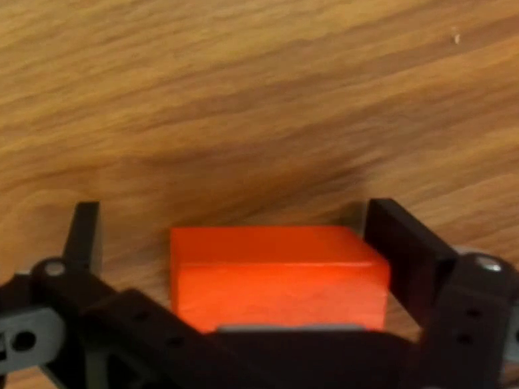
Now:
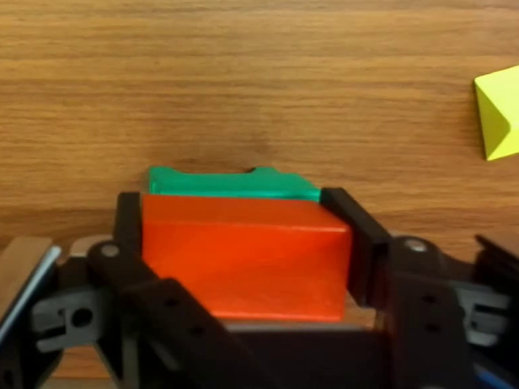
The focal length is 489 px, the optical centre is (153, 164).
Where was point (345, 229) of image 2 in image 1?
moved
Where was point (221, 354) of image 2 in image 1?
on the gripper
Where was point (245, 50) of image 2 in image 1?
[514, 223]
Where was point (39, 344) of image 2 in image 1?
on the gripper
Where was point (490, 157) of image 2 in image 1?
out of view
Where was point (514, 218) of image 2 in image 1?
out of view
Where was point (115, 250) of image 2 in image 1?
on the gripper
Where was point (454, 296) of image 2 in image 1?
on the gripper
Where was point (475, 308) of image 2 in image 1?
on the gripper
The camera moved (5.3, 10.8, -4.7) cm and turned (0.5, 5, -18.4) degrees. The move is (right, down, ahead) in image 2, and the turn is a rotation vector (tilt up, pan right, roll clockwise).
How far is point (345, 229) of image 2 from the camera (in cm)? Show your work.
In image 1: it moved, so can't triangulate
Depth by eye ≈ 14.2 cm
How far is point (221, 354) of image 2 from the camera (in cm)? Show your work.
In image 1: it moves with the camera, so can't triangulate
Depth by eye ≈ 7.8 cm
